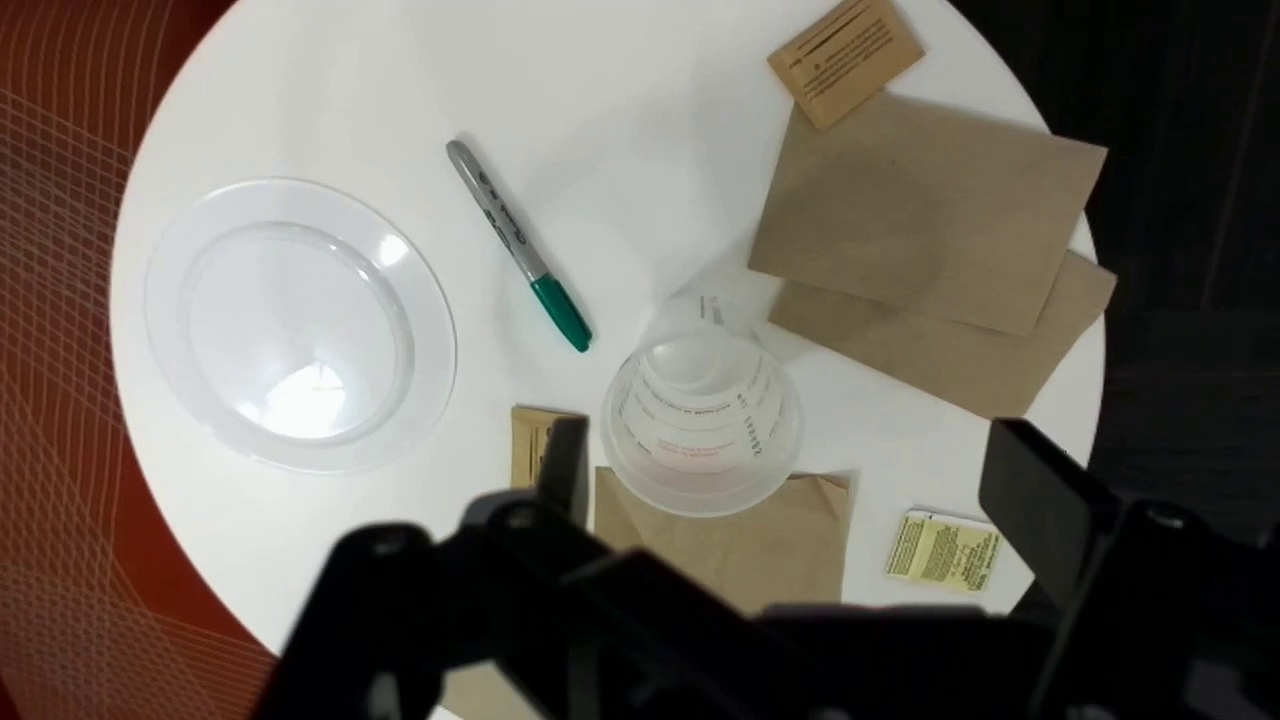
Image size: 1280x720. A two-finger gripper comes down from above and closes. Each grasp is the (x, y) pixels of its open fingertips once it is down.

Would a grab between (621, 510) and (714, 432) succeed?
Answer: Yes

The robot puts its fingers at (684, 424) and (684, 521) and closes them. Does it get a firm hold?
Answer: Yes

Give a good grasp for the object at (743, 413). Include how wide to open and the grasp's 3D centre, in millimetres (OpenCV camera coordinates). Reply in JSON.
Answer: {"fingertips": [[694, 524], [809, 419]], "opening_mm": 82, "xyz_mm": [52, 55, 370]}

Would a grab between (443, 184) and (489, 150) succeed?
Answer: No

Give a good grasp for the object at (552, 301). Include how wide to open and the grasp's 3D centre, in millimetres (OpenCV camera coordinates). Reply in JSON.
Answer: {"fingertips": [[501, 267], [547, 238]], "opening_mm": 32, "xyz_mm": [-69, -63, 413]}

